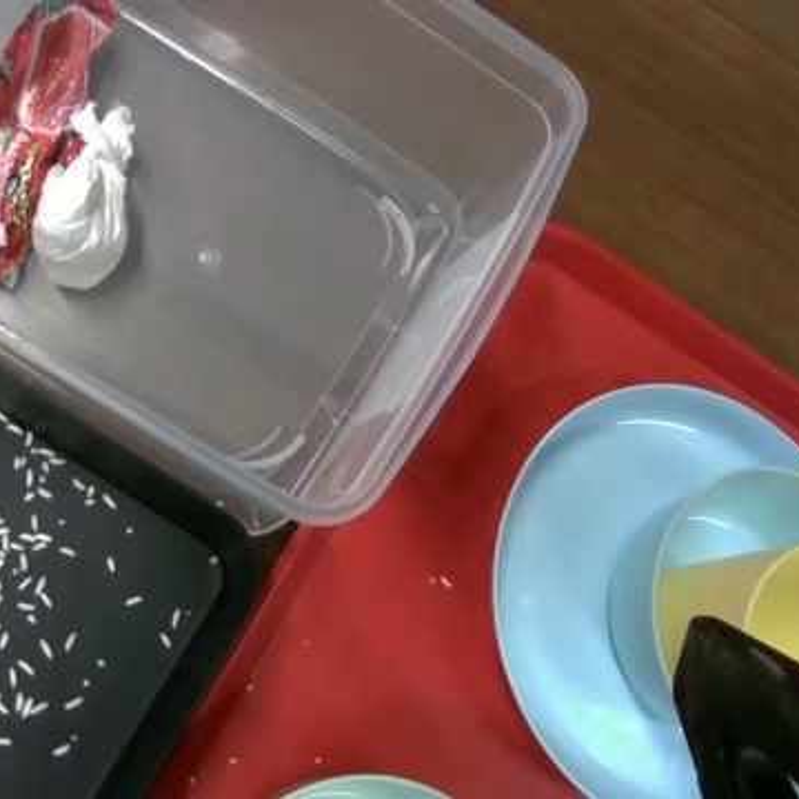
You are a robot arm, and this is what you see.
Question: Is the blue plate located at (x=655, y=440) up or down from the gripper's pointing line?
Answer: down

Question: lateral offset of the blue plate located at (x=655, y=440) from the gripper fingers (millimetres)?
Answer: right 149

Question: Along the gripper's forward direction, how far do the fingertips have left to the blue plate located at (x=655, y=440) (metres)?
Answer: 0.221

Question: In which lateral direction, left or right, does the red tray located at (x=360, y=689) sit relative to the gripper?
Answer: right

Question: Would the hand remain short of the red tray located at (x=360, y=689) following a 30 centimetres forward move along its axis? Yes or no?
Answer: no

